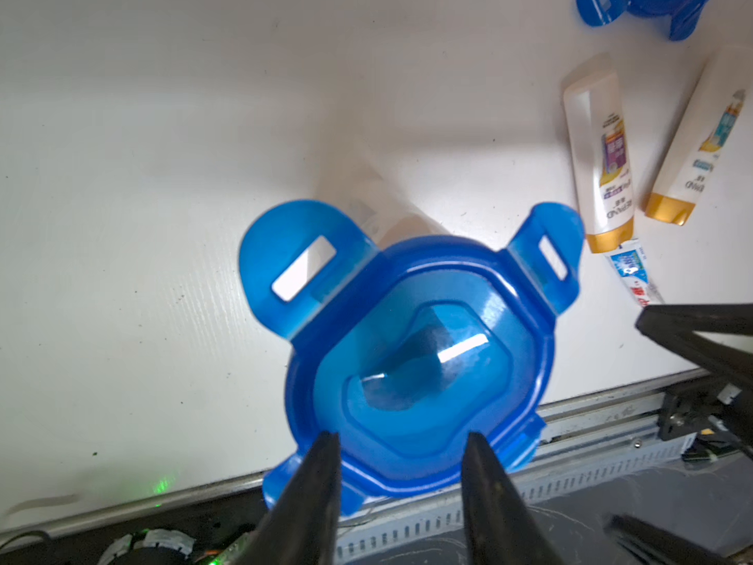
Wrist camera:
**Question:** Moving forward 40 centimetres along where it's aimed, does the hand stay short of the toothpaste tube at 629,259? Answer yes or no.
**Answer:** no

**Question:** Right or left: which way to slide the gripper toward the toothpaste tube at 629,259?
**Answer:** From what I can see, right.

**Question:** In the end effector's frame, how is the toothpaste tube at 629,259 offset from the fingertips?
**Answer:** Shift 18.9 centimetres to the right, 4.6 centimetres down and 19.3 centimetres forward.

